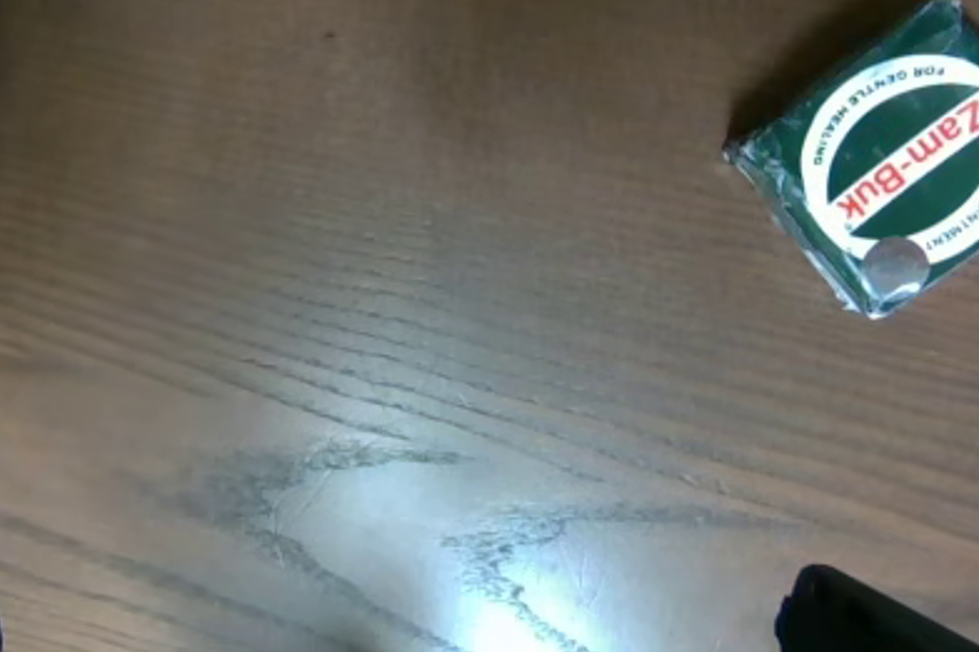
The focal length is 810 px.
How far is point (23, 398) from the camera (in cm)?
30.0
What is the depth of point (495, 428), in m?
0.272
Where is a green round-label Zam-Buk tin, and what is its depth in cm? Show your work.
Pixel: (915, 156)
Endpoints: (842, 71), (973, 253)
Size in the image = sqrt((973 - 842)^2 + (253 - 71)^2) = 224 px
Physical size ≈ 6.1 cm
Distance from the camera = focal length * physical size / size in the image = 810 * 6.1 / 224 = 22.1 cm
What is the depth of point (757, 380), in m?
0.255
